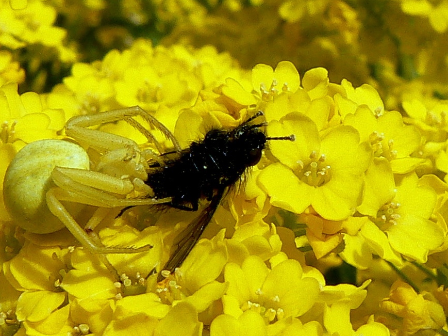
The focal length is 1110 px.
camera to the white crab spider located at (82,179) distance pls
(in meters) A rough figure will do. The z-distance from the camera to the white crab spider located at (82,179) is 0.07m.
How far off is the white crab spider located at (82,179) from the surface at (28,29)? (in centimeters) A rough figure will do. The actual distance between the surface at (28,29) and the white crab spider located at (82,179) is close to 4cm.
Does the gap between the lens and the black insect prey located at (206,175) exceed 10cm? nope
